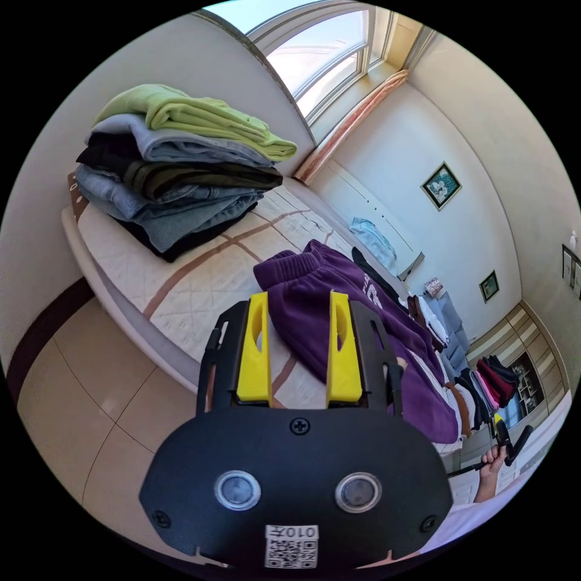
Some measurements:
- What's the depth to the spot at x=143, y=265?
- approx. 0.154 metres
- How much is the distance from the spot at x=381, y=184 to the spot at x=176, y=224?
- approx. 2.283 metres
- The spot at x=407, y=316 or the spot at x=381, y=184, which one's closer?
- the spot at x=407, y=316
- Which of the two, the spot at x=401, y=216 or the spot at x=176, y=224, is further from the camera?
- the spot at x=401, y=216
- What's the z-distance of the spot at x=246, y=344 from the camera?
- approx. 0.082 metres
